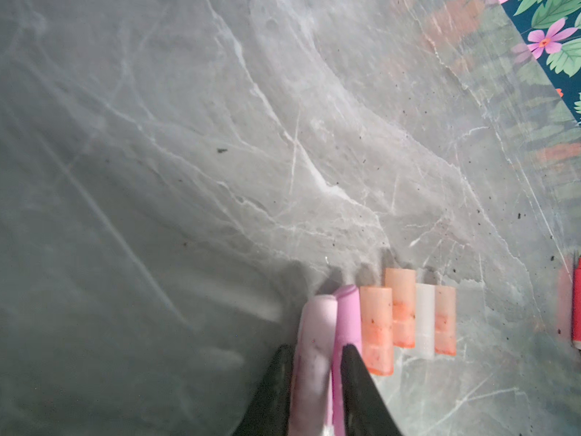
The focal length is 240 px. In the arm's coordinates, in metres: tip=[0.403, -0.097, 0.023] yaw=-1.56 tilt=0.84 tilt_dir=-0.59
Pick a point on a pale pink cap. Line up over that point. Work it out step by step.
Pale pink cap: at (315, 328)
Spot straight below the gripper: (316, 361)
Offset right in the image ≈ -0.001 m
Offset up in the image ≈ 0.012 m
Image right, in the arm's axes = (cos(yaw), sin(yaw)) = (cos(-1.56), sin(-1.56)) = (0.011, -1.000)
Image up, in the arm's axes = (-sin(yaw), cos(yaw)) = (1.000, 0.011)
Move = offset right * image right + offset up * image up = -0.001 * (0.011, -1.000) + 0.012 * (1.000, 0.011) = (0.012, 0.001) m
Target = tip + move = (0.403, -0.097) + (0.012, 0.001) = (0.415, -0.096) m
Distance to move = sqrt(0.012^2 + 0.001^2) = 0.012 m
Lined up before moving (within 0.02 m)? 0.012 < 0.02, so yes
